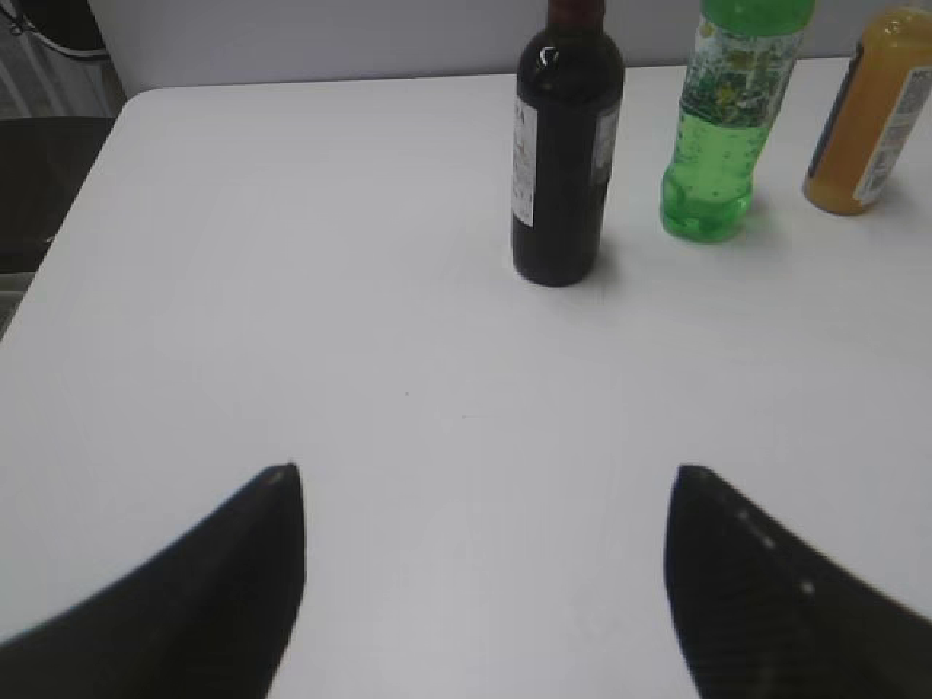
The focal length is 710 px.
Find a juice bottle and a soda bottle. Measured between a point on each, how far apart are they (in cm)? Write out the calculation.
Juice bottle: pixel (867, 123), depth ≈ 46.1 cm
Soda bottle: pixel (721, 131), depth ≈ 44.1 cm
Gap across the image ≈ 10.0 cm
Depth gap = 46.1 - 44.1 = 2.0 cm
Distance = √(gap across the image² + depth gap²) = √(10.0² + 2.0²) = 10.2 cm
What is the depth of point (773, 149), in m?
0.577
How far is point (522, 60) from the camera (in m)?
0.389
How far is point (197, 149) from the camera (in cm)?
57.5
